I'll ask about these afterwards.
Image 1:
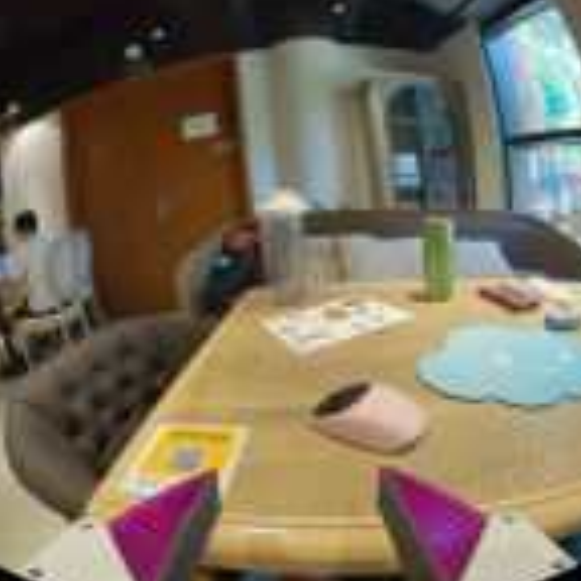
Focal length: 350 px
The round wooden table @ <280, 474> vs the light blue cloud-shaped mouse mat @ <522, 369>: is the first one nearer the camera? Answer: yes
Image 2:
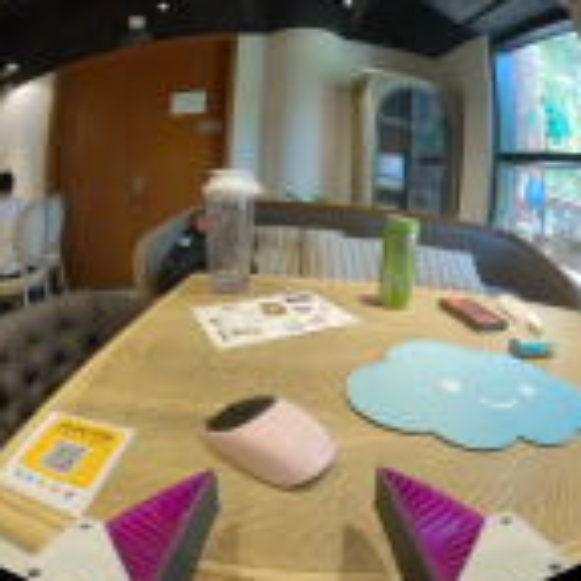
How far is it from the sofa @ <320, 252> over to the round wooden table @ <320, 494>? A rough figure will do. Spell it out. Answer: one thousand two hundred fifty-four millimetres
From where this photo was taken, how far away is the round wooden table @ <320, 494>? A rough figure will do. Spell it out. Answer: two hundred nine millimetres
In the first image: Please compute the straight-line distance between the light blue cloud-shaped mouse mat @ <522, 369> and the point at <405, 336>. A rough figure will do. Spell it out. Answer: one hundred seventy-eight millimetres
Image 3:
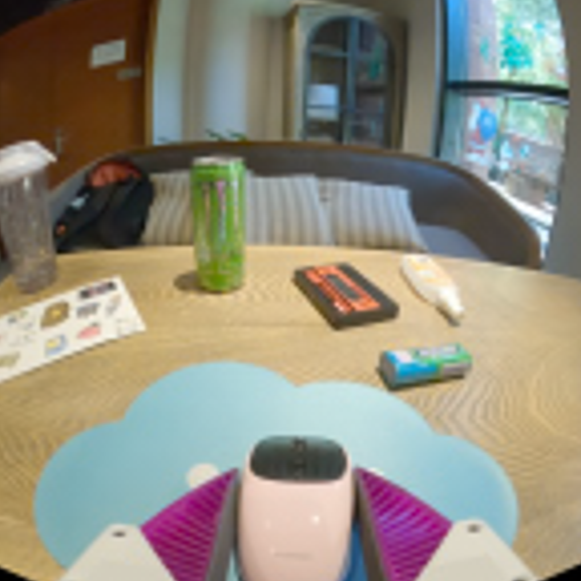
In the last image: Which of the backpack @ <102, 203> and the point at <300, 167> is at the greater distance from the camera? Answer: the point at <300, 167>
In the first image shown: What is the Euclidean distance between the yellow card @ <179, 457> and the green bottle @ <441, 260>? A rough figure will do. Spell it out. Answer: five hundred thirty-six millimetres
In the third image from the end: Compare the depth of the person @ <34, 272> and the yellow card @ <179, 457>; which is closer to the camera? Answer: the yellow card
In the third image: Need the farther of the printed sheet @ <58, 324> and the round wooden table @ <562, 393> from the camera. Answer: the printed sheet
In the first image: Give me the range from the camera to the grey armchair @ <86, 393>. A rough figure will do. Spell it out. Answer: six hundred thirty-one millimetres
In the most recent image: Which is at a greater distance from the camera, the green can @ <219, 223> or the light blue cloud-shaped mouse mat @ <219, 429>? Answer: the green can
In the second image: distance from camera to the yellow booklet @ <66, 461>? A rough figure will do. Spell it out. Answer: two hundred eleven millimetres
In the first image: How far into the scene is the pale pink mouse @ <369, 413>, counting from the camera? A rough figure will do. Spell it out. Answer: two hundred eighty-two millimetres
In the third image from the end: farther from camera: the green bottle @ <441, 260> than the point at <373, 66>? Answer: no
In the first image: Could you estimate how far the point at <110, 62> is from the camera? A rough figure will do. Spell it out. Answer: two thousand six hundred fifty-eight millimetres
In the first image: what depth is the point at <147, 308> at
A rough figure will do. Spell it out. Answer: three thousand three hundred thirty-three millimetres
